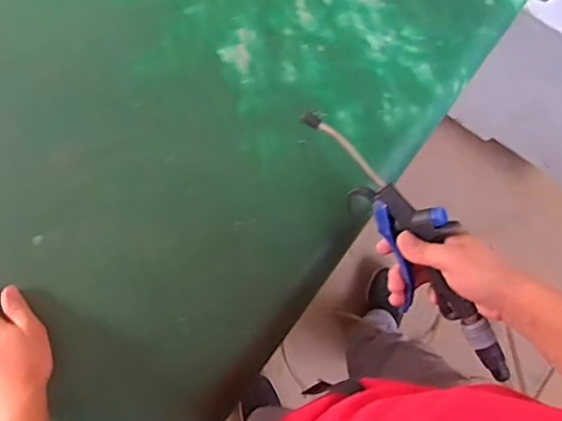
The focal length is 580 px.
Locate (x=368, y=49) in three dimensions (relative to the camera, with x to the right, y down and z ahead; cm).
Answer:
(10.6, -19.7, 71.5)

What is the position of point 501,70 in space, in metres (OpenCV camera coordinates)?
(0.500, -0.319, 1.354)

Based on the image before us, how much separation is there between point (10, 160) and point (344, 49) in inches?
16.23

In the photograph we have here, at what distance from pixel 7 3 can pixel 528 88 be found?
110.8cm

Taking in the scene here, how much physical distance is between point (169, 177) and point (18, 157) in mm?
170

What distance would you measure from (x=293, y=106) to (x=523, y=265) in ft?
4.602

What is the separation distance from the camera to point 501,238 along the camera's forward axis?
72.49 inches

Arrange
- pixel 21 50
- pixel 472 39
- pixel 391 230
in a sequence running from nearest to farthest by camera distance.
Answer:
1. pixel 391 230
2. pixel 21 50
3. pixel 472 39

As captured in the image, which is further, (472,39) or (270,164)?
(472,39)

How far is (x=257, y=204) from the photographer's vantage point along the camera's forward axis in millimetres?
654

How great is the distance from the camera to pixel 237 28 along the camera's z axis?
70.0 cm

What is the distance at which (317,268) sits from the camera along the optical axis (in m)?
0.653

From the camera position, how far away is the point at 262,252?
644mm

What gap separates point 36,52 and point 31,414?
1.333ft

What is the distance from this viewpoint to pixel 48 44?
0.665 m

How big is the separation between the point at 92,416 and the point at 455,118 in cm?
130.8

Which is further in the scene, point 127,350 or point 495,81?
point 495,81

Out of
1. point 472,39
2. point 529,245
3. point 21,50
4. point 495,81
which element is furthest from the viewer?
point 529,245

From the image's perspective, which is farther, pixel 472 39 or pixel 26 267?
pixel 472 39

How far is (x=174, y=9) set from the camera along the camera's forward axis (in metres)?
0.694

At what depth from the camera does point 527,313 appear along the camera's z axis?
534 mm

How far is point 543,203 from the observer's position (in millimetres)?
1801

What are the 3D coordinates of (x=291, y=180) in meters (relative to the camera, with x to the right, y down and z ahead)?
(0.011, -0.034, 0.666)
